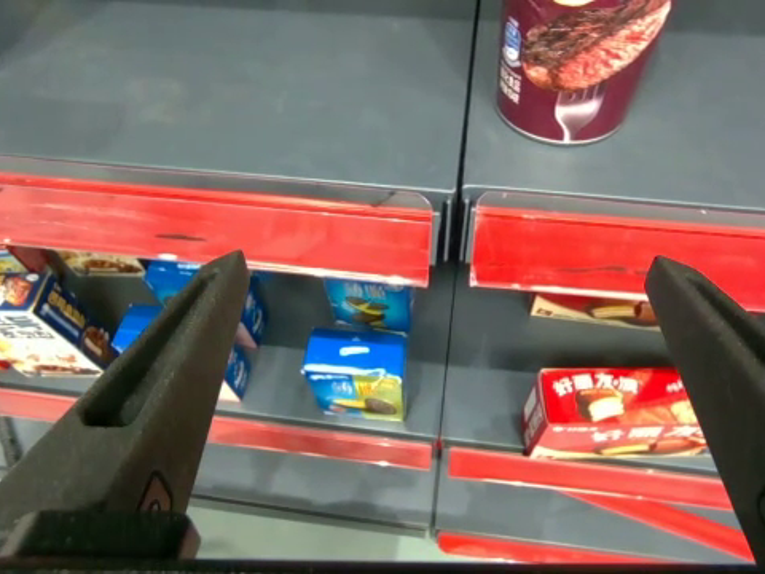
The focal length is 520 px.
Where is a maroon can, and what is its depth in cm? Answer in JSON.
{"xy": [577, 42], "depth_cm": 22.8}
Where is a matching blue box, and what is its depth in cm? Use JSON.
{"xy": [354, 361], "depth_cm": 51.5}
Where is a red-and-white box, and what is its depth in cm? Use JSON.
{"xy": [601, 412], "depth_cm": 50.7}
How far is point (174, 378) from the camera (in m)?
0.090
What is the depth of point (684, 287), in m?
0.113
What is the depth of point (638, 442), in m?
0.544
